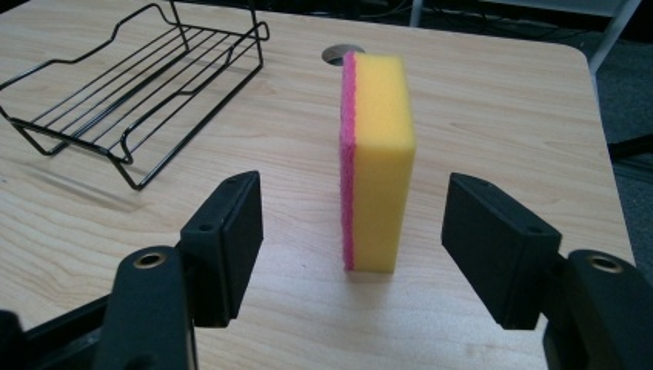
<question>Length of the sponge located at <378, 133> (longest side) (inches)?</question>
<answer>4.9</answer>
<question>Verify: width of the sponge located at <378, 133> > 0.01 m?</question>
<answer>Yes.</answer>
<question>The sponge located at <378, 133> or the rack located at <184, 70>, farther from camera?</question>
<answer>rack</answer>
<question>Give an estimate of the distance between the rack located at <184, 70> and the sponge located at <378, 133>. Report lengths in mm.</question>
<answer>326</answer>
